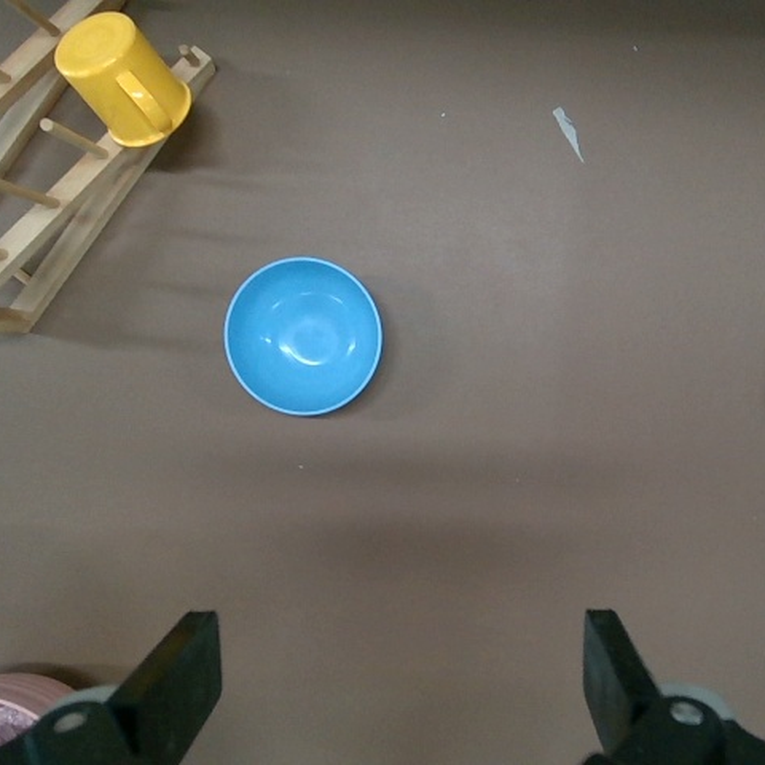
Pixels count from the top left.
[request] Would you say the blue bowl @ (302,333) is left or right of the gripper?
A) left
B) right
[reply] A) left
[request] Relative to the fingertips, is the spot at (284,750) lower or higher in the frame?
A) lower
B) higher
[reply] A) lower
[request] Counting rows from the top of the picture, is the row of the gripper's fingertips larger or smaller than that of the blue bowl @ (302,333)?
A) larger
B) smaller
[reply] A) larger
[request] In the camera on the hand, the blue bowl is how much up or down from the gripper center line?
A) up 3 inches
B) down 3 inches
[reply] A) up 3 inches
